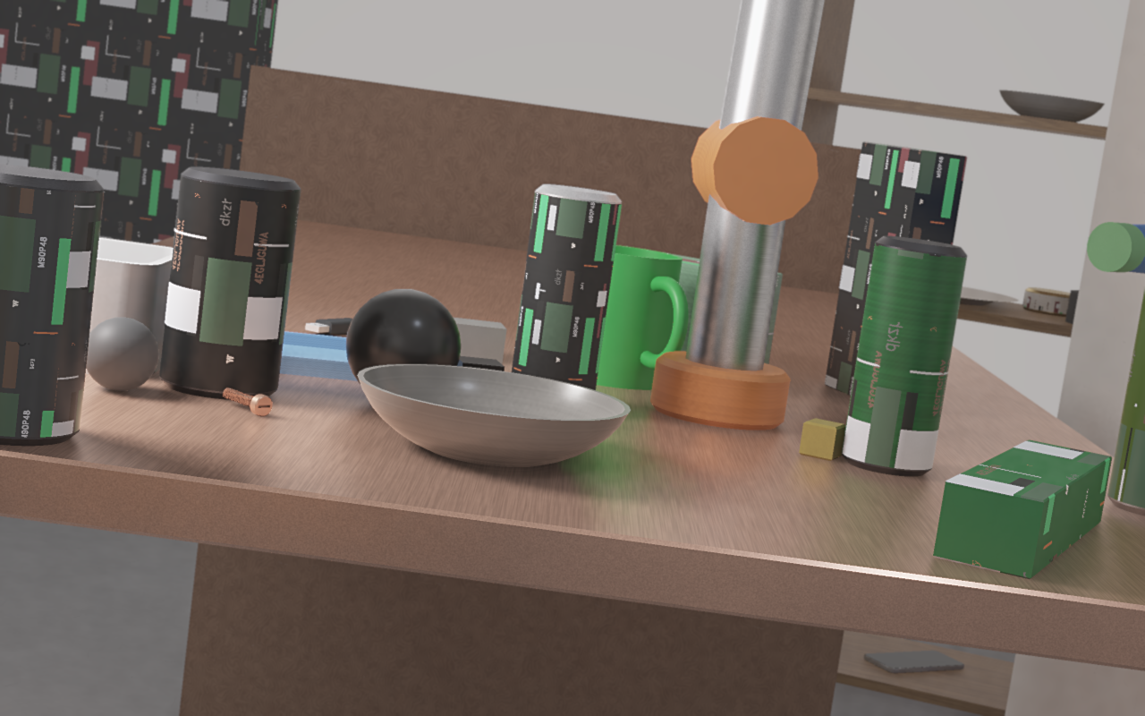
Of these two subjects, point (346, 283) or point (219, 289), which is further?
point (346, 283)

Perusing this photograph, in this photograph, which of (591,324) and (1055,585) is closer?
(1055,585)

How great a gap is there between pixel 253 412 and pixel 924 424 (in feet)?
1.246

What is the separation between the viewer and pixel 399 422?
939mm

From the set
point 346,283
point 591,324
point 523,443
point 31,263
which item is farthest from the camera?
point 346,283

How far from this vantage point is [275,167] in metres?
2.219

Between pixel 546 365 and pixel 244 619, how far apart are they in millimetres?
1267

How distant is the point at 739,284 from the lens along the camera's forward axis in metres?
1.167

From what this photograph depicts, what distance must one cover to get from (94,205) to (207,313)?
173mm

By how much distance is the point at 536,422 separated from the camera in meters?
0.914

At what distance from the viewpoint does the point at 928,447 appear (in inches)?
42.67

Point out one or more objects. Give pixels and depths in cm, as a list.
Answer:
- block (822, 439): 109.9 cm

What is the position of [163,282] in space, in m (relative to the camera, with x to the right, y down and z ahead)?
(-0.234, -0.043, 1.074)

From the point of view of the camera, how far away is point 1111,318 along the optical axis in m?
2.101

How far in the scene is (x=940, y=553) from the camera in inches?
34.63

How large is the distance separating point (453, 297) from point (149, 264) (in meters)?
0.620

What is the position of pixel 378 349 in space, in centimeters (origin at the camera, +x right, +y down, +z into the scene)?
(-10.9, -0.5, 106.0)

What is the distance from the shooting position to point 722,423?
1.162 meters
